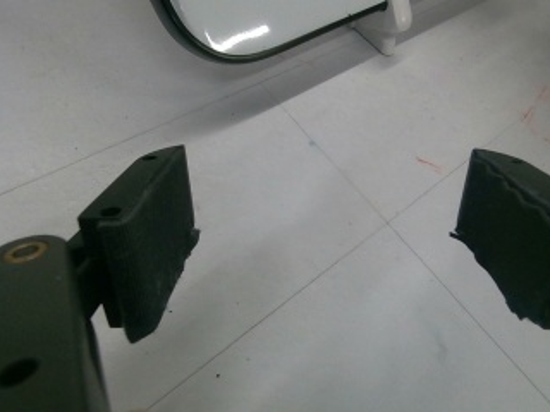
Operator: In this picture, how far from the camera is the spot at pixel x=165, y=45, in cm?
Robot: 19.2 cm
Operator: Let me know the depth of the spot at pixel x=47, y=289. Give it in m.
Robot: 0.064 m
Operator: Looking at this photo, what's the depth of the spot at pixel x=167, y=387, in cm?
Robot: 12.0 cm
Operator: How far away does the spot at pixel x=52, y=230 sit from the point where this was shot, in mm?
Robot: 140 mm
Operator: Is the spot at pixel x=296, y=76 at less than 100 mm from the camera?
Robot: no
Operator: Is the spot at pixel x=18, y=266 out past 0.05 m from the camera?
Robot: yes
